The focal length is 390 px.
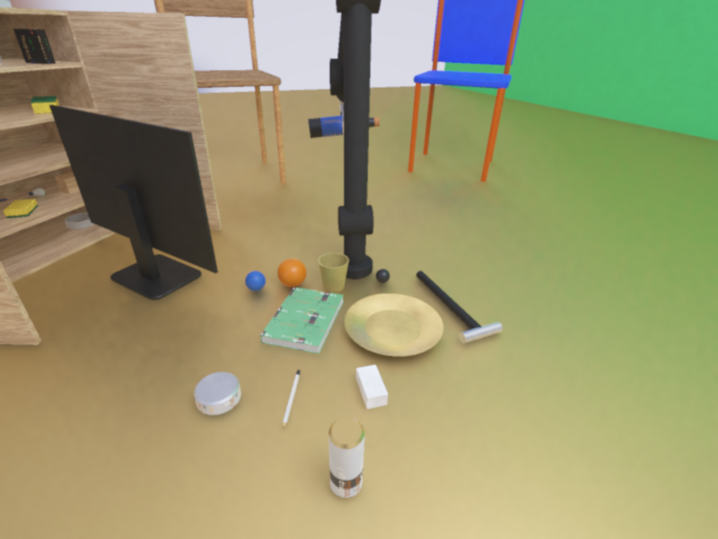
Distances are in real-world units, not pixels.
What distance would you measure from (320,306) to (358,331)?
5.10 inches

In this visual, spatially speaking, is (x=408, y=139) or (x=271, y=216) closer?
(x=271, y=216)

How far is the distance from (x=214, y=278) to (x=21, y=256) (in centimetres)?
63.1

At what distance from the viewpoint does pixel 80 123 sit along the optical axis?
1.015 m

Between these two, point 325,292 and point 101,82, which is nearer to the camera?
point 325,292

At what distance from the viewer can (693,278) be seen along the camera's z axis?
123.0 centimetres

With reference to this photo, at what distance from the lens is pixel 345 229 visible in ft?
3.633

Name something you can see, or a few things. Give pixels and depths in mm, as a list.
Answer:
- pencil (291, 398): 788 mm
- box (372, 386): 786 mm
- monitor (144, 195): 1008 mm
- cup (333, 275): 1084 mm

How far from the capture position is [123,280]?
3.713ft

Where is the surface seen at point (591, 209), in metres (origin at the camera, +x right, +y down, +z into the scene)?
(1.006, -0.258, 1.704)

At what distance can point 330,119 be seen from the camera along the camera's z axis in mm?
1263

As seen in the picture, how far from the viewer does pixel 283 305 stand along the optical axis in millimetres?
1025

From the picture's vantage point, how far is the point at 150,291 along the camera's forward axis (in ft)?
3.572

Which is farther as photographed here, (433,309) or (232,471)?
(433,309)

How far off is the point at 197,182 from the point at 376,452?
67.0 cm

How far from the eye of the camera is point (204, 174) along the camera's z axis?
4.395 ft

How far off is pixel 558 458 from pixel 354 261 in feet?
2.302

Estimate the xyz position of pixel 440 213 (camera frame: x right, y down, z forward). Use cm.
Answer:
(33.6, -23.2, 163.2)
